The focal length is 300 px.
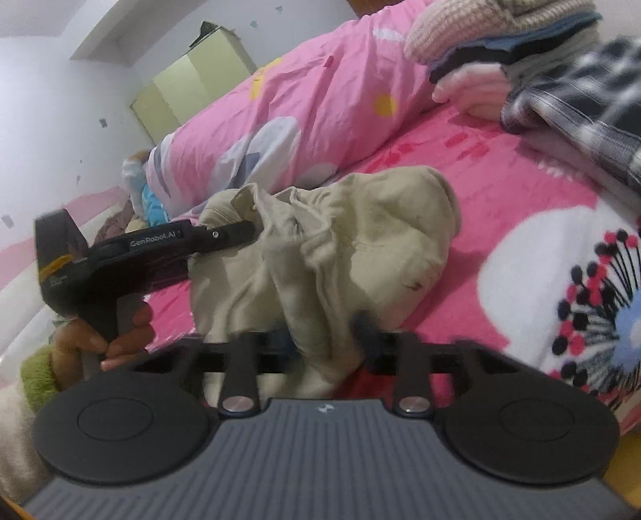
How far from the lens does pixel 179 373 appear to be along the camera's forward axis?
0.069m

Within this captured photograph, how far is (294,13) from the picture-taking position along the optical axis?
2.058 meters

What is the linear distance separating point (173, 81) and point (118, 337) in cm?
261.3

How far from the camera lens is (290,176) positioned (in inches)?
22.79

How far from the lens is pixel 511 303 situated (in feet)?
0.523

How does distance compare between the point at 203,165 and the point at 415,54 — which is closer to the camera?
the point at 415,54

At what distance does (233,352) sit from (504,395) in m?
0.077

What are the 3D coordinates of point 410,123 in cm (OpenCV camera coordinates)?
(20.5, -33.8, 65.8)

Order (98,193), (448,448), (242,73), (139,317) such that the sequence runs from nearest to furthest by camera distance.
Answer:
(448,448)
(139,317)
(98,193)
(242,73)

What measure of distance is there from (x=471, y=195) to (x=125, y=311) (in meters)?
0.331

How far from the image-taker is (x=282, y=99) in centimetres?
59.6

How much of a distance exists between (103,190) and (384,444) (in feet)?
7.727

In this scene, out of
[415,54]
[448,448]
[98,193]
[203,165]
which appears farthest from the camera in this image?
[98,193]

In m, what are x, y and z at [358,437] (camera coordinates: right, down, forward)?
(0.006, 0.035, 0.051)

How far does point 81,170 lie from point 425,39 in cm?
225.5

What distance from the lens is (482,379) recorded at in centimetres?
6.5

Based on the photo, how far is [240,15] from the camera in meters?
2.031

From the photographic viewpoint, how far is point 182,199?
0.608m

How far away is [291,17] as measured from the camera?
2073 mm

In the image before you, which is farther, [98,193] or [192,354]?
[98,193]

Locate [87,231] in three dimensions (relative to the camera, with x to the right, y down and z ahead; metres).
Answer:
(-1.452, -0.177, 1.375)

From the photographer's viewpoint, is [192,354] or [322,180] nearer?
[192,354]

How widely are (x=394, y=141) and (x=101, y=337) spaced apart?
66.4 centimetres
